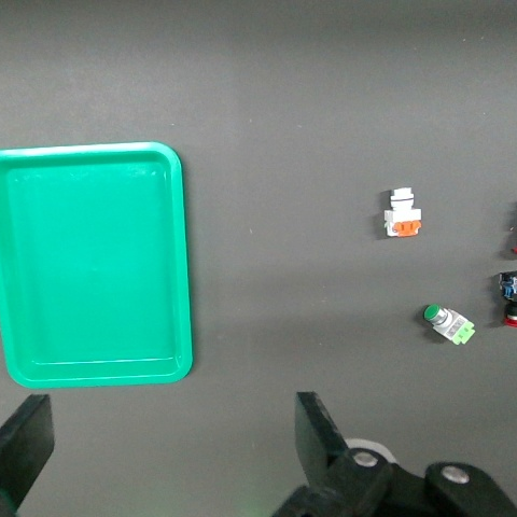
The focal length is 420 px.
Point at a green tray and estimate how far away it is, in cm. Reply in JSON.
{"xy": [84, 220], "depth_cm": 57.2}
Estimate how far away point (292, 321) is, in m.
0.604
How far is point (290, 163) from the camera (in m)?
0.558
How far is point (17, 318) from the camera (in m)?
0.586
